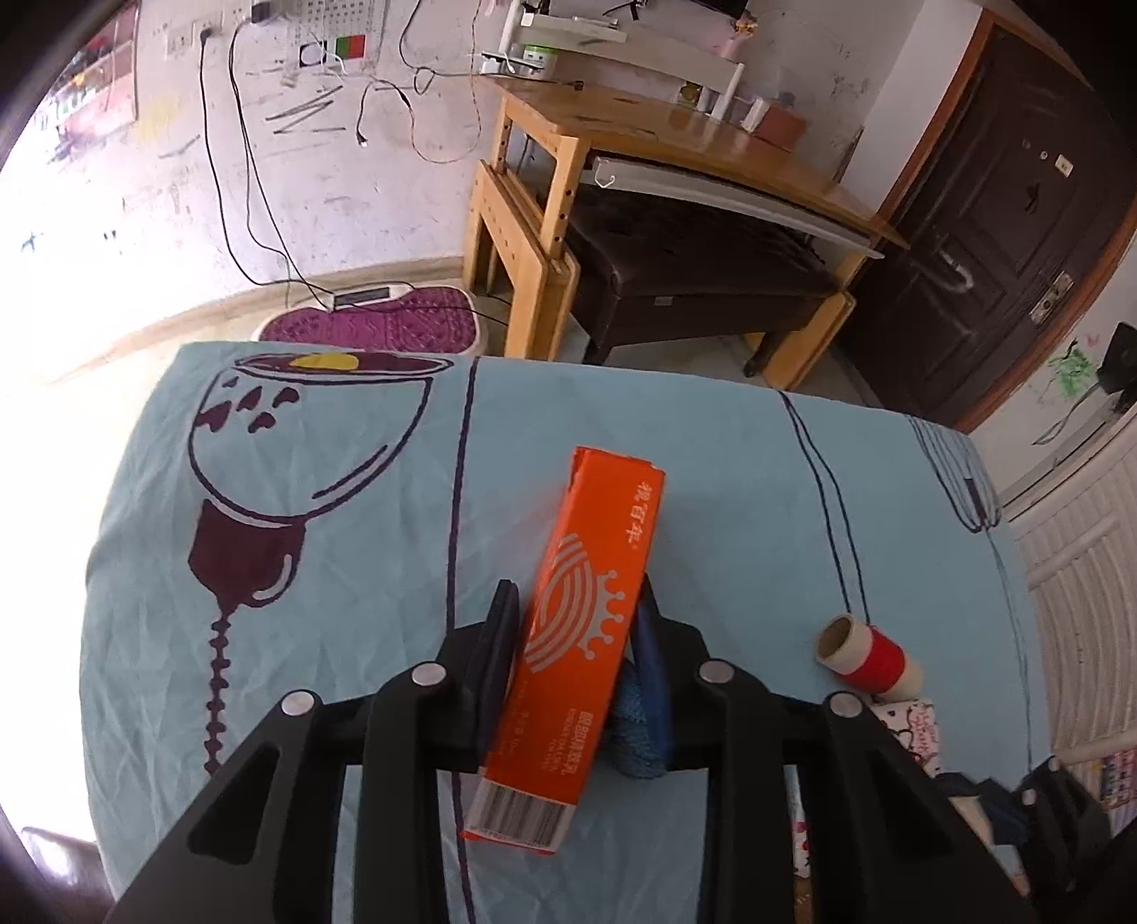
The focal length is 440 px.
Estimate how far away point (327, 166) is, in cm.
81.9
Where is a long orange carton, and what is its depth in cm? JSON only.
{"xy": [578, 617], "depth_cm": 10.5}
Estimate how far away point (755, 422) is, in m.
0.192
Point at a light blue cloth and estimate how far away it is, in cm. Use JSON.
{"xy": [744, 559], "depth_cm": 15.3}
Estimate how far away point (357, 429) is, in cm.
14.0
